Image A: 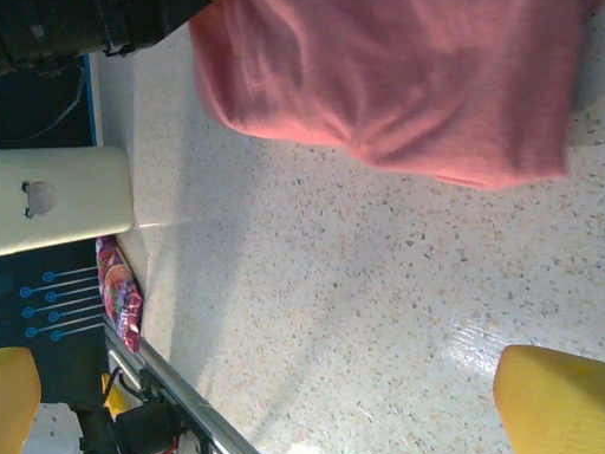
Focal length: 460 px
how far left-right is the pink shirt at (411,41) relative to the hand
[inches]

2.7 to the right

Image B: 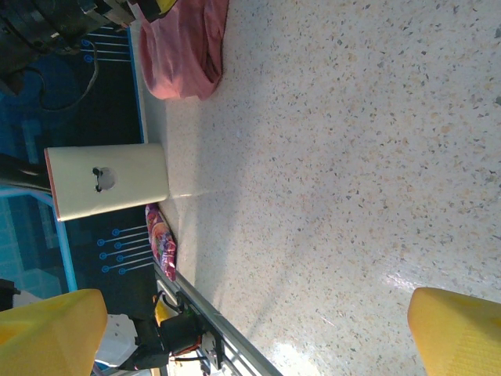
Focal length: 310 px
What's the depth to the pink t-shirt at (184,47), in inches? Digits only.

13.8

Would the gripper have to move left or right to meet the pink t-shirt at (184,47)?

left

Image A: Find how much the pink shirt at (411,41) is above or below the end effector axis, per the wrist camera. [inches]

1.8 up

